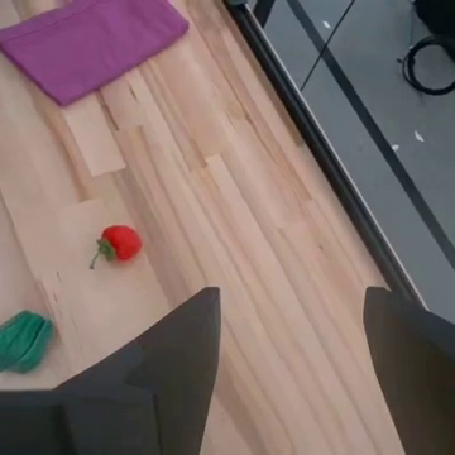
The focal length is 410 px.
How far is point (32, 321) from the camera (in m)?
0.38
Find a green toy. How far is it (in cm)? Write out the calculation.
Location: (14, 345)
Edges: (6, 323), (36, 367)
Size in the image = sqrt((36 - 6)**2 + (367 - 323)**2) = 53 px
Actual size ~ 4.8 cm
Distance = focal length * actual size / size in the image = 410 * 4.8 / 53 = 37.1 cm
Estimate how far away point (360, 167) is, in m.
1.76
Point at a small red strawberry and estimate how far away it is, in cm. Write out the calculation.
Location: (120, 242)
Edges: (109, 226), (116, 259)
Size in the image = sqrt((116 - 109)**2 + (259 - 226)**2) = 34 px
Actual size ~ 3.6 cm
Distance = focal length * actual size / size in the image = 410 * 3.6 / 34 = 43.4 cm
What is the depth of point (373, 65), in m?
2.03
